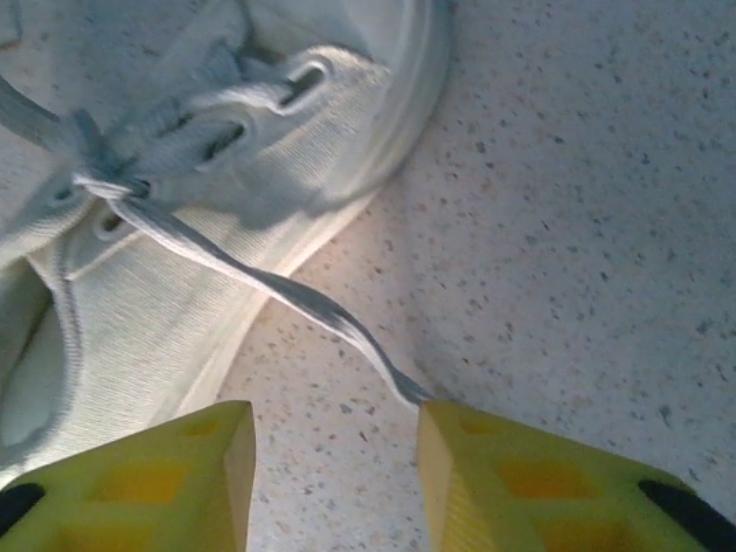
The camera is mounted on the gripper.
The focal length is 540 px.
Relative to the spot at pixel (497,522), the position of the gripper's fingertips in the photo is higher.
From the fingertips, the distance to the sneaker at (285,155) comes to 3.8 in.
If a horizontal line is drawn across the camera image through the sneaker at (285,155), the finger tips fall below it.
